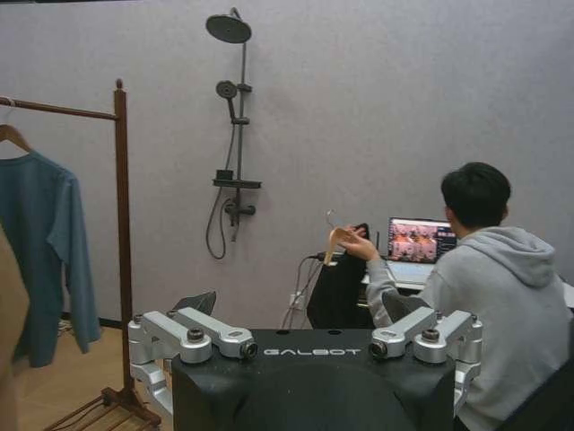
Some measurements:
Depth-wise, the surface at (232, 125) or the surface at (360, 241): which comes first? The surface at (360, 241)
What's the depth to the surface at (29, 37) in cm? 231 centimeters
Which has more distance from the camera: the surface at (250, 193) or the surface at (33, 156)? The surface at (250, 193)
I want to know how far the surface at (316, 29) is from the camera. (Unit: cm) 192 centimeters
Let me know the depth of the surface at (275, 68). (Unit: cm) 200 centimeters
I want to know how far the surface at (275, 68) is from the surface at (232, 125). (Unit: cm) 41 centimeters
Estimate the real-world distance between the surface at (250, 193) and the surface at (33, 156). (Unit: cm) 121 centimeters
